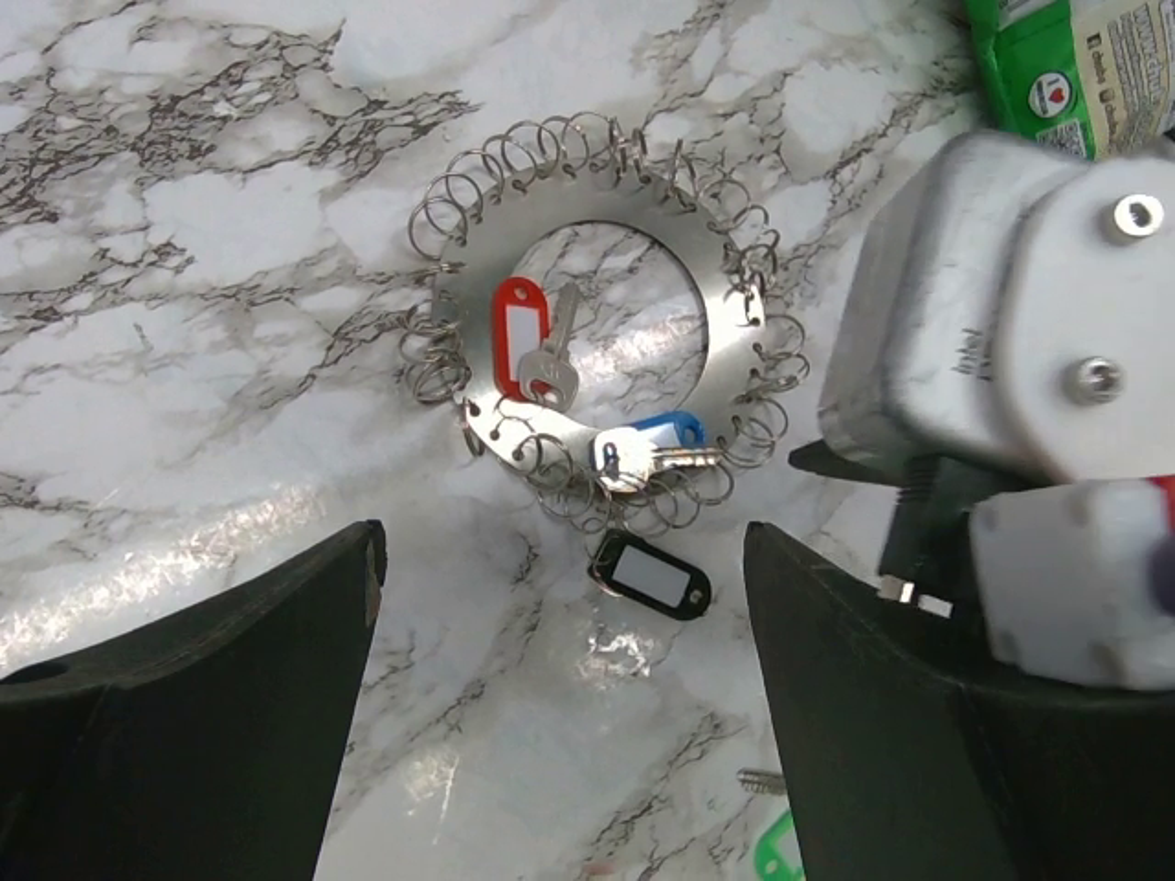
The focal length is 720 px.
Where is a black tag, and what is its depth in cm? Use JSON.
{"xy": [650, 577], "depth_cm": 28.0}
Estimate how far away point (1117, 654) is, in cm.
6.4
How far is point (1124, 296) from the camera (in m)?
0.080
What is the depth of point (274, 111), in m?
0.261
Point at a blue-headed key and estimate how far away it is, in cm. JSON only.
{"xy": [652, 446], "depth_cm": 28.7}
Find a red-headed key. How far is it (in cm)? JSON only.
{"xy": [520, 340], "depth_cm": 27.6}
